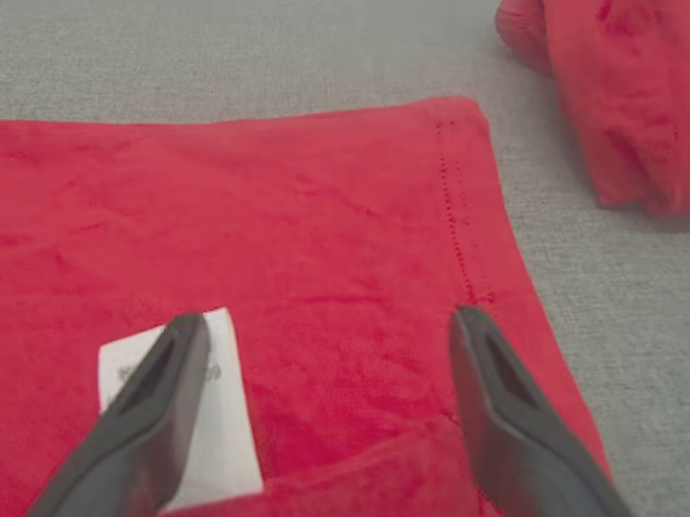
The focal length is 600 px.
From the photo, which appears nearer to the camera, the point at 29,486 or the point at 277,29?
the point at 29,486

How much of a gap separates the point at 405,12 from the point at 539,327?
20.2cm

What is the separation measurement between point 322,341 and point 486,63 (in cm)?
16.7

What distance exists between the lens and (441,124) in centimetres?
20.6

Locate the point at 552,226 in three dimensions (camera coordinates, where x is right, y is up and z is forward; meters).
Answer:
(0.063, 0.010, 0.187)

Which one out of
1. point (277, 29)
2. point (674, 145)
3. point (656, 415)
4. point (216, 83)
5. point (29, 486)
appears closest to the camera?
point (29, 486)

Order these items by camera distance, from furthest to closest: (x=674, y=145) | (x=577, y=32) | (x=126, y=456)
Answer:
(x=577, y=32) → (x=674, y=145) → (x=126, y=456)

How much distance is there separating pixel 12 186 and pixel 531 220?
0.523 feet

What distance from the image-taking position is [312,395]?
0.14m

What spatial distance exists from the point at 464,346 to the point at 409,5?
255mm

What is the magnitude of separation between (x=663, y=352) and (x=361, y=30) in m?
0.20

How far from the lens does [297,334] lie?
14.6 centimetres

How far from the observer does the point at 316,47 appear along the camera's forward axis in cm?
26.8

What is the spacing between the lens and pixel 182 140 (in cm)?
19.8

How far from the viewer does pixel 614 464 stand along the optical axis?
13.3cm

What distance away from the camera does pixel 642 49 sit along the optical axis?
0.18 m

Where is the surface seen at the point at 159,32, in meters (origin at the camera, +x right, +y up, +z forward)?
(-0.087, 0.106, 0.280)

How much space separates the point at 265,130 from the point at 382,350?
0.09 m

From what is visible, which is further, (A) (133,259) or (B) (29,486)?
(A) (133,259)

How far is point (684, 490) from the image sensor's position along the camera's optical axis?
5.14 inches

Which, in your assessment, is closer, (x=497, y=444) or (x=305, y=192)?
(x=497, y=444)

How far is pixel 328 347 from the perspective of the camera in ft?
0.47

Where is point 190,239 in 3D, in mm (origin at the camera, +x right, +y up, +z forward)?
(-44, 5, 168)
